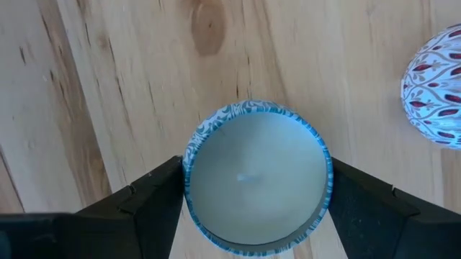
Give the horizontal offset in the image from the fingertips to the patterned tealight cup at <258, 166>. Report lengths in cm. Just the number. Positive means right.
0.1
